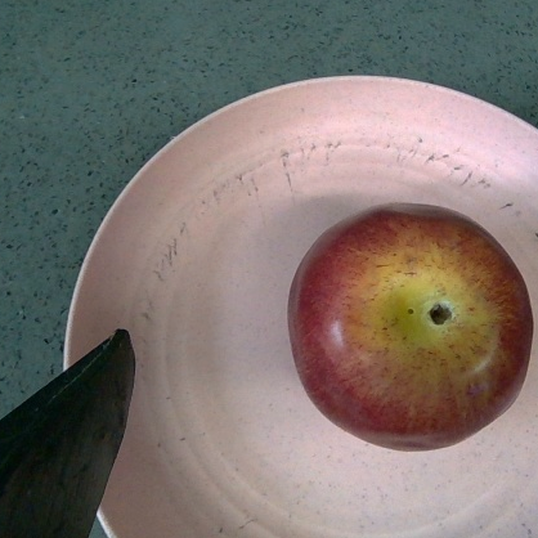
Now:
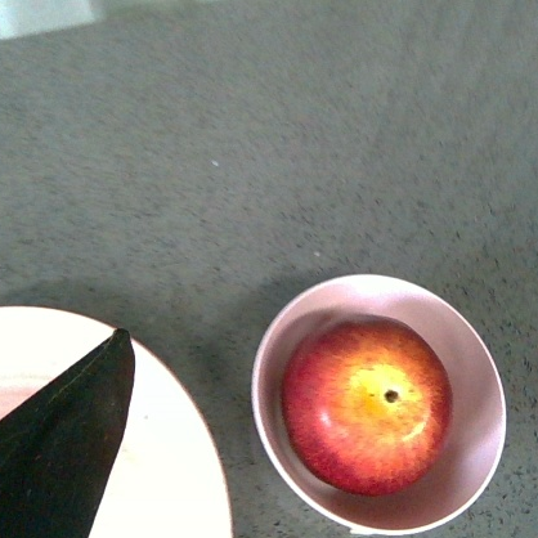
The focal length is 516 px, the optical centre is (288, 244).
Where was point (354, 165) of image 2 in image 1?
out of view
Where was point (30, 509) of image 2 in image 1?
on the gripper
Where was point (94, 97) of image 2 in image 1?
out of view
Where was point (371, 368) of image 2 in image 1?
moved
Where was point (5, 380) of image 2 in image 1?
[386, 164]
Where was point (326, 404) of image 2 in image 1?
moved
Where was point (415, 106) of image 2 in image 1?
out of view
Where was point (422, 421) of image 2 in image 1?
moved
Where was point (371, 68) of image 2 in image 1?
out of view
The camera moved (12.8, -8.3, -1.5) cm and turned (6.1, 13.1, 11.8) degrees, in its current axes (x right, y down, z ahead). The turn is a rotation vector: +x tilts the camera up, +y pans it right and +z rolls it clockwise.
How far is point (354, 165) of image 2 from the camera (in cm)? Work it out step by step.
Match in image 1: out of view, so can't triangulate
Depth ≈ 36.8 cm
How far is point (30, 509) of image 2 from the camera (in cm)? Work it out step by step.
Match in image 1: it moves with the camera, so can't triangulate
Depth ≈ 6.9 cm
